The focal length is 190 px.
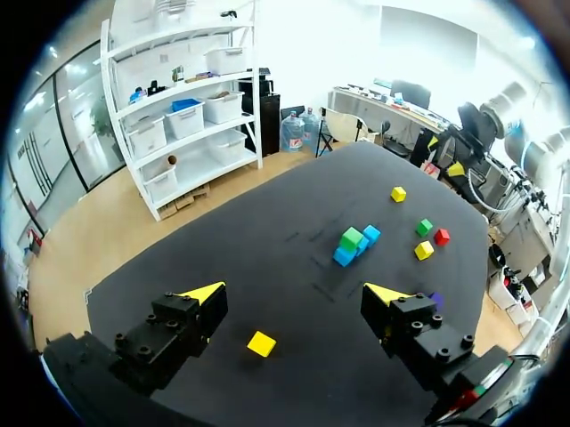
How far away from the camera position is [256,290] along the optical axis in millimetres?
303

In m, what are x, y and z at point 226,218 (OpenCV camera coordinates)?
(-0.153, 0.002, 0.411)

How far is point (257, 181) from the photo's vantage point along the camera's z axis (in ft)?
5.559

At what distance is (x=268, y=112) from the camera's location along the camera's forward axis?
1.648 m

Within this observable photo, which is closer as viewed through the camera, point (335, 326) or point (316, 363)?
point (316, 363)

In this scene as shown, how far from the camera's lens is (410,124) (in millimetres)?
2170

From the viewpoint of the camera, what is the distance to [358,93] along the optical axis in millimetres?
1981

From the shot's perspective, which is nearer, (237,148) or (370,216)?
(370,216)

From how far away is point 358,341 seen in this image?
243 mm

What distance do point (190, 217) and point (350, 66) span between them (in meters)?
3.015

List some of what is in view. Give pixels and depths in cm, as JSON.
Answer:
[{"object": "yellow cube", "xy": [263, 343], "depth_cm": 21.8}]

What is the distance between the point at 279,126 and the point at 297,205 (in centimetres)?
169.6

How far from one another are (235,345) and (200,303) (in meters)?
0.227

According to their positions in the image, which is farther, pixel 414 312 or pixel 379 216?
pixel 379 216

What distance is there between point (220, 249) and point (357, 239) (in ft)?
0.865

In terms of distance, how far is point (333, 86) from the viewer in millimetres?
2229

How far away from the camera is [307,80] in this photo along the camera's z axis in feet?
6.398

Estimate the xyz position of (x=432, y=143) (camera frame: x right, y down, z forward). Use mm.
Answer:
(331, -176, 331)
